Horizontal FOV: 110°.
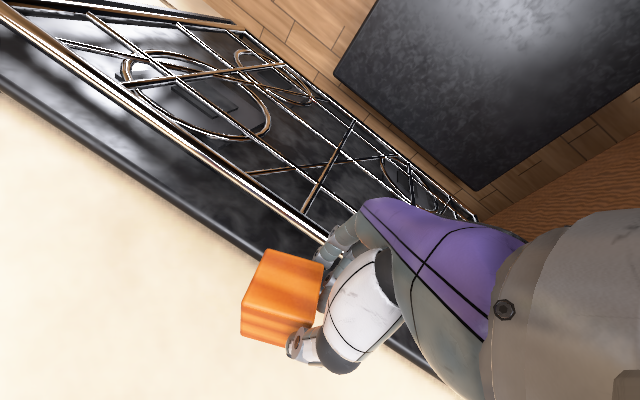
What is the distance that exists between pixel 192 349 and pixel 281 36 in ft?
5.118

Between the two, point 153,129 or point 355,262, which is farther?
point 153,129

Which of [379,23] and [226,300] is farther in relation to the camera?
[379,23]

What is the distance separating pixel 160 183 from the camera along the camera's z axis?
13.25 inches

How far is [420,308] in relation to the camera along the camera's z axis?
2.45 inches

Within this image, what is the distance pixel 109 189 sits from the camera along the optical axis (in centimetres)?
31.6

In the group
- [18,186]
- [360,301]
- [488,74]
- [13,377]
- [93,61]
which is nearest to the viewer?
[360,301]

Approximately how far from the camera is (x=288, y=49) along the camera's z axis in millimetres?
1360

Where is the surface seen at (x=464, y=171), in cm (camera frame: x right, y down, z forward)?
(79.6, -15.7, 125.4)

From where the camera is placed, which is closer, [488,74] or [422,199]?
[422,199]

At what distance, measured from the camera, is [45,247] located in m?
0.245

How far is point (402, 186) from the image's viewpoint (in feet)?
2.725

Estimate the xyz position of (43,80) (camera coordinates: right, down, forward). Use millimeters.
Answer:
(-408, -176, 336)

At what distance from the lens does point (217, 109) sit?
18.34 inches

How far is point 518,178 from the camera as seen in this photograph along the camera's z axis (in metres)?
1.403

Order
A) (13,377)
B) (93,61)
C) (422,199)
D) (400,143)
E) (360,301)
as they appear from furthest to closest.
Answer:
(400,143) > (422,199) > (93,61) > (13,377) > (360,301)

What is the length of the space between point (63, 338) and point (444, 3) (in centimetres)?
138.6

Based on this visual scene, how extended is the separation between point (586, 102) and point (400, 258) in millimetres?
1490

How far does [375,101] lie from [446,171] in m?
0.705

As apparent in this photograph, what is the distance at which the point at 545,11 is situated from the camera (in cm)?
86.4

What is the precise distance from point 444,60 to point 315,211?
1013mm

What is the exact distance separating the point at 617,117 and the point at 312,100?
1.538m

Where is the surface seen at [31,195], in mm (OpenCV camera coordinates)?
(-336, -5, 265)
